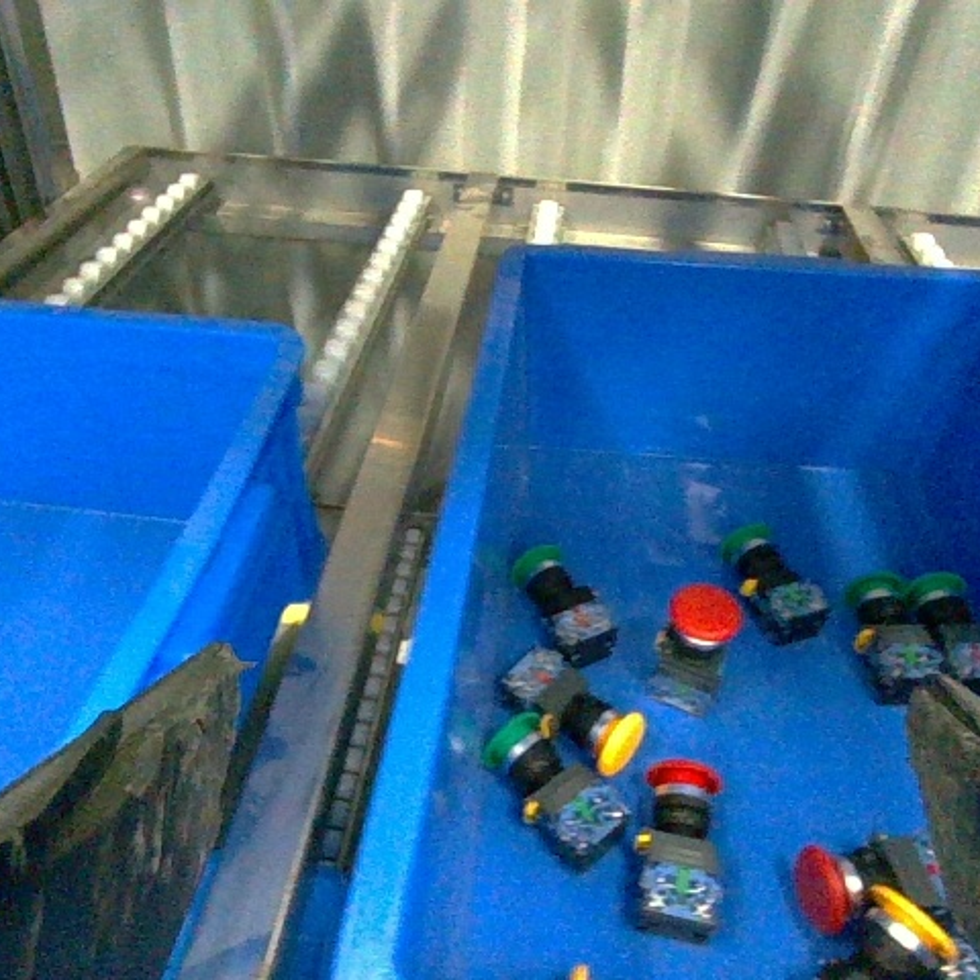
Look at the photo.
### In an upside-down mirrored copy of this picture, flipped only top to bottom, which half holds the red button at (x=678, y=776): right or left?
Right.

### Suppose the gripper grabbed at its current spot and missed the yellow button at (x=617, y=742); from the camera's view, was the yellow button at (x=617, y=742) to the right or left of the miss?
Right.

